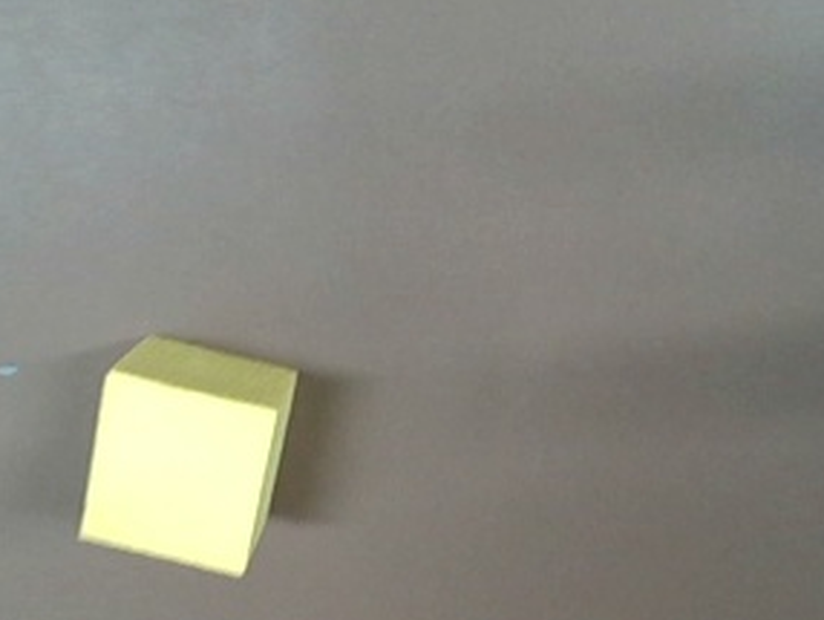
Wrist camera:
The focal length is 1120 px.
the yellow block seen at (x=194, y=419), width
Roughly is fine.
My estimate is 6cm.

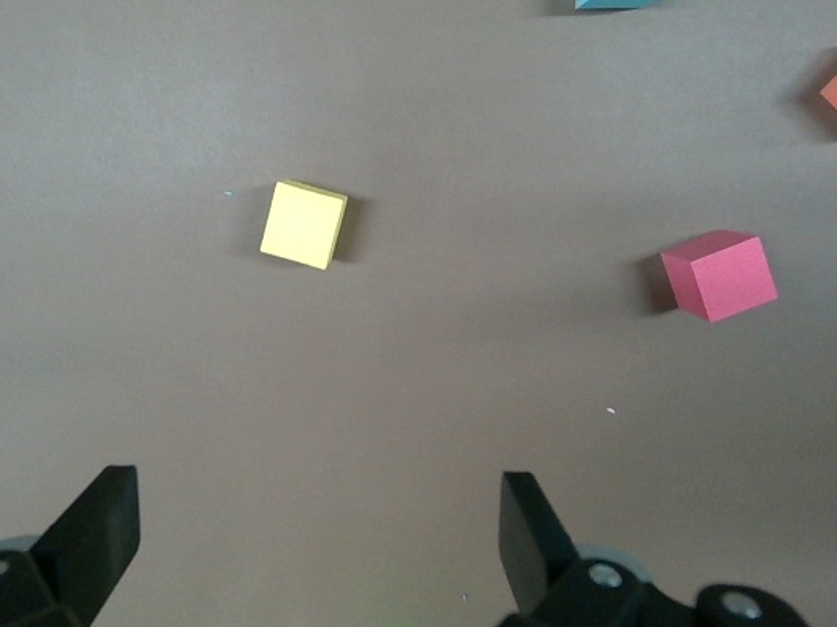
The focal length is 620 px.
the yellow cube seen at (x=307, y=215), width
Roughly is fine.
My estimate is 6cm.

